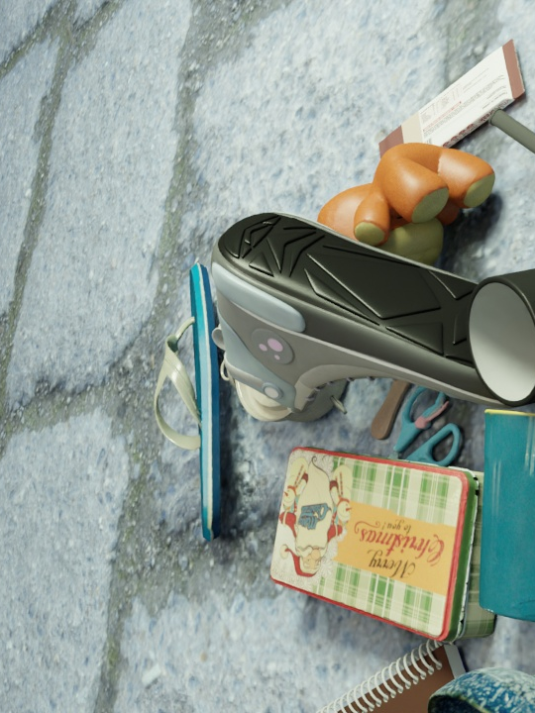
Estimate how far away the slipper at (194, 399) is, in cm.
89.4
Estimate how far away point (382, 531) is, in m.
0.645
